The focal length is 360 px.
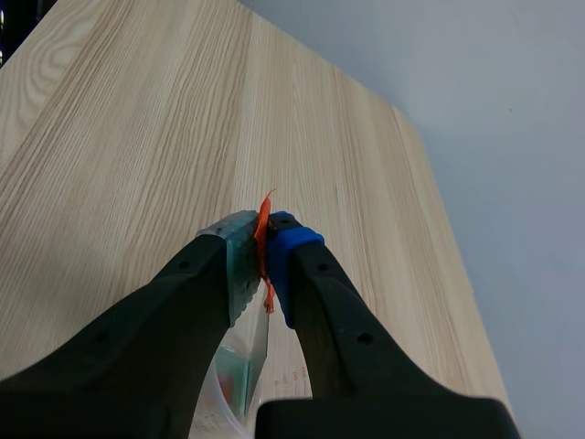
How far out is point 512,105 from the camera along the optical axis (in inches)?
25.77

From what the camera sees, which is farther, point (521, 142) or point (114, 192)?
point (521, 142)

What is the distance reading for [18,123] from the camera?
0.860ft

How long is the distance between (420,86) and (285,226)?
2.293 ft

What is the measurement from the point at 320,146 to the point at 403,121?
1.000ft

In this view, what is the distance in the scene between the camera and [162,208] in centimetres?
29.7

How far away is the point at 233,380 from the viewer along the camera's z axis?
258 millimetres

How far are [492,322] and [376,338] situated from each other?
0.971 m

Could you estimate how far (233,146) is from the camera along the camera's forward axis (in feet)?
1.271

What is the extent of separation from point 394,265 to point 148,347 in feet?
1.354

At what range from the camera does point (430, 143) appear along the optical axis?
29.62 inches

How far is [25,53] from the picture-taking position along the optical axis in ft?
0.966

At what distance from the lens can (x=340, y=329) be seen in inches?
2.68

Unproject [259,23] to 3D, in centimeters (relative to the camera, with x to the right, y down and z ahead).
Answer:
(-6.3, -31.1, 56.9)

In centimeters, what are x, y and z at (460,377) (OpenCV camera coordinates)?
(18.9, 18.6, 41.3)

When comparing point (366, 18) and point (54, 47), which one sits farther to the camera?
point (366, 18)

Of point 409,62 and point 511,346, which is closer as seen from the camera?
point 409,62

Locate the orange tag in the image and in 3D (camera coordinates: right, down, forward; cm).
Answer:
(263,219), at (-1.2, 0.1, 12.4)
